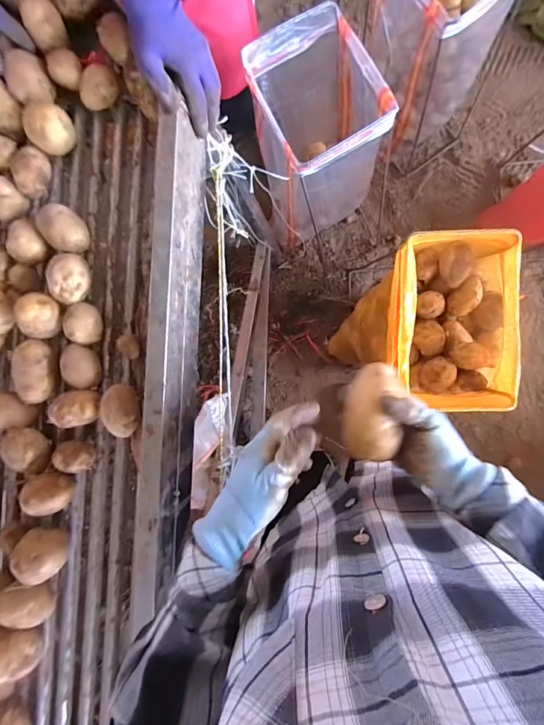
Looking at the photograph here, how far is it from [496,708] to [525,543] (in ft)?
0.673

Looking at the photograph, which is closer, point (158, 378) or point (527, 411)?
point (158, 378)

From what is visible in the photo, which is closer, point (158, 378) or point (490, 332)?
point (158, 378)

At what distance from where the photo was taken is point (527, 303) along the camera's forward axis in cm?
111.2

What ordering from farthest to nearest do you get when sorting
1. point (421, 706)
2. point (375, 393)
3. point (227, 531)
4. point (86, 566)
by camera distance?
point (86, 566)
point (375, 393)
point (227, 531)
point (421, 706)

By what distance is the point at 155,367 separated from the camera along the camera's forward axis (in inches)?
18.16

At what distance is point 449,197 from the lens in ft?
3.699

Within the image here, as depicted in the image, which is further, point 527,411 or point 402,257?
point 527,411

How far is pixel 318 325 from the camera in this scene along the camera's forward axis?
122.8cm

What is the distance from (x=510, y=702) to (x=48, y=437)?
0.582m

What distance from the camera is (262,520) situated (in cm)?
33.5

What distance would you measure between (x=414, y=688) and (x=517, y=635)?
7.6 cm

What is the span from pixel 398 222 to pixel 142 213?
905 mm

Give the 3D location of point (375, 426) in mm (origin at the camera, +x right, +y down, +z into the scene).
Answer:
(113, 68, 403)

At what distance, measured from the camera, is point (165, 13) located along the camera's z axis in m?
0.424

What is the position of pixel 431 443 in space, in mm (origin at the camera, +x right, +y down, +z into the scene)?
(172, 85, 395)

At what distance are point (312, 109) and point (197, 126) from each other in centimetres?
52.1

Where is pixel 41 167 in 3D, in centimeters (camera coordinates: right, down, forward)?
(-31.1, -26.7, 51.8)

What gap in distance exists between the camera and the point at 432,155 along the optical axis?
1.125 metres

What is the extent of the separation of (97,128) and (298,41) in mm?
431

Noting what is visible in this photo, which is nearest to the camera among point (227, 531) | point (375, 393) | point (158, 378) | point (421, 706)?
point (421, 706)

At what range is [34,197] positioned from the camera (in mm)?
527

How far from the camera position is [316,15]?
651 millimetres
